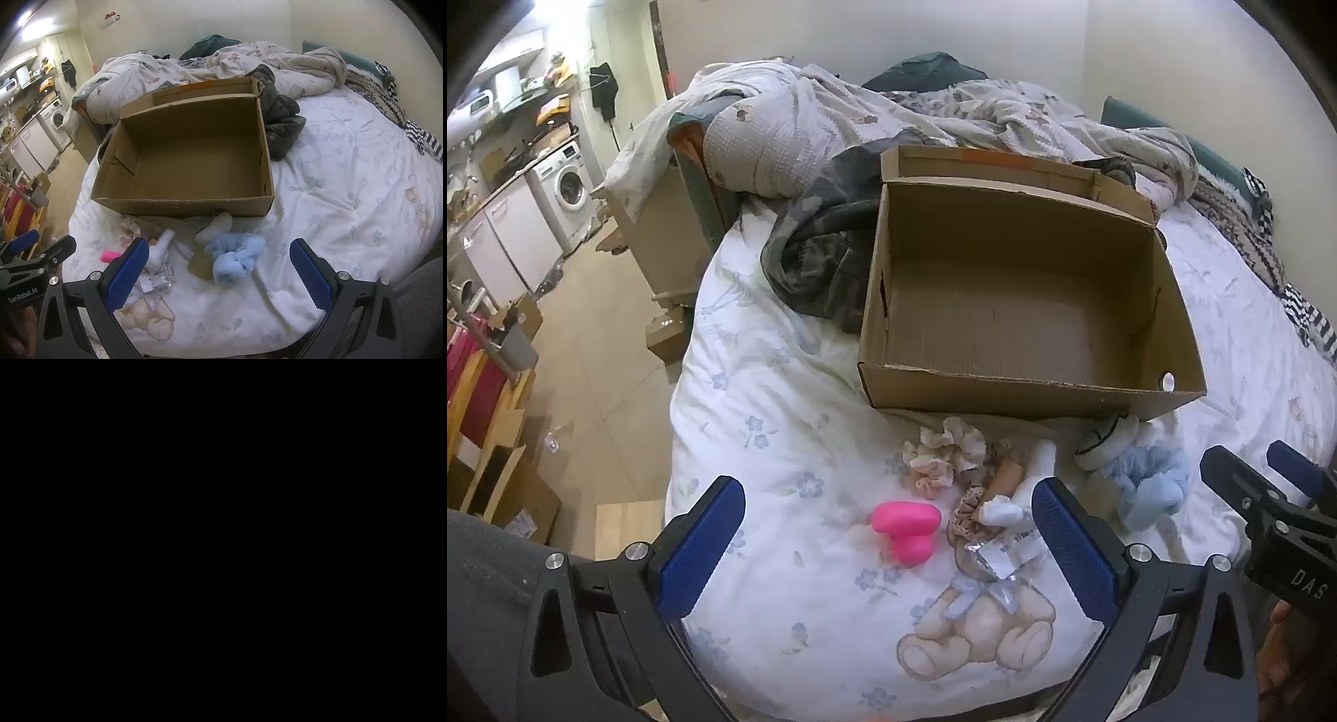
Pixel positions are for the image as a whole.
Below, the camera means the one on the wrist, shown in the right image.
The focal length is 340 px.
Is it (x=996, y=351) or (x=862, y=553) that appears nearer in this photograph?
(x=862, y=553)

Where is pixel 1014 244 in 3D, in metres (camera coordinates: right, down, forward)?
(0.132, -0.140, 0.322)

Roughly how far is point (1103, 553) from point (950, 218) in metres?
0.31

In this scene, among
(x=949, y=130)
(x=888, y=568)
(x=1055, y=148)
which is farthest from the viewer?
(x=949, y=130)

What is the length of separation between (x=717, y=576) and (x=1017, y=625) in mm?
221

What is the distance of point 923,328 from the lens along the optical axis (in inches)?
12.99

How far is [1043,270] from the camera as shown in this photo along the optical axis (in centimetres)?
35.1

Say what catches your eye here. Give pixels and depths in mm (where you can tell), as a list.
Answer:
- wooden rack (487, 422)
- clear plastic packet (996, 556)
- washing machine (568, 186)
- open empty cardboard box (1026, 328): 324 mm
- pink heart-shaped toy (906, 530): 203 mm
- tiled floor (598, 355): 987 mm

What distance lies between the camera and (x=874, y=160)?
1.374 feet

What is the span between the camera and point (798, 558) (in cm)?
21.7

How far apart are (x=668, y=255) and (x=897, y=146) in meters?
0.74

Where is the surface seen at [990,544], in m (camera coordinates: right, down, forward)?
(0.072, 0.117, 0.214)

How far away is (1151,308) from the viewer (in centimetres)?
27.0

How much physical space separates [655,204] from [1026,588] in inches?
38.08

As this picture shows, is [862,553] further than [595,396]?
No

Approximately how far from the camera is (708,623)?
179 millimetres

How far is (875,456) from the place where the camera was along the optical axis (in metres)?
0.27

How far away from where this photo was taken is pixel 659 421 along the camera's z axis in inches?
32.43
